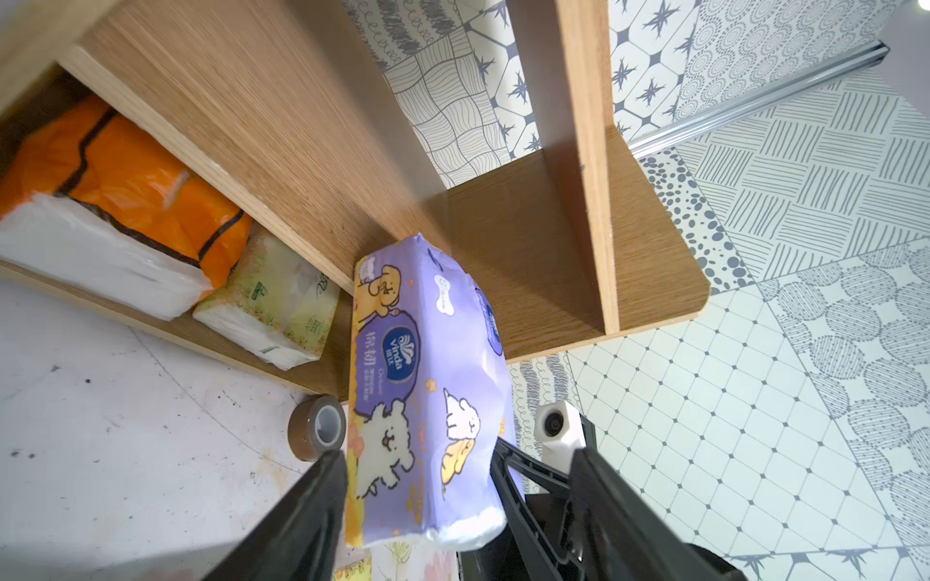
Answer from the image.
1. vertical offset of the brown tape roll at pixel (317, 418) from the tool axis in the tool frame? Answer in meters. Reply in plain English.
The TCP, moving up or down in the end effector's frame to center on the brown tape roll at pixel (317, 418), needs to go 0.179 m down.
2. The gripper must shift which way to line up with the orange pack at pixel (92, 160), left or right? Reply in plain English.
Relative to the end effector, the orange pack at pixel (92, 160) falls on the left.
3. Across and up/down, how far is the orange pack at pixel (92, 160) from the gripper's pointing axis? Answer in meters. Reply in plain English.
In the tool frame, pointing the fingers straight at the orange pack at pixel (92, 160) calls for a shift of 0.188 m left and 0.065 m up.
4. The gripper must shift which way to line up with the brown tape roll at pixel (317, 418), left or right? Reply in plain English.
Relative to the end effector, the brown tape roll at pixel (317, 418) falls on the left.
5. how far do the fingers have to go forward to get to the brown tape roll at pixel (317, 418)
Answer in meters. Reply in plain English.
The axial distance from the jaws to the brown tape roll at pixel (317, 418) is 0.177 m.
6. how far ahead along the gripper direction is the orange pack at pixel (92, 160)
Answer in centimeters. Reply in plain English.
Only counting the approach direction, the orange pack at pixel (92, 160) is forward of the fingertip plane by 11.2 cm.
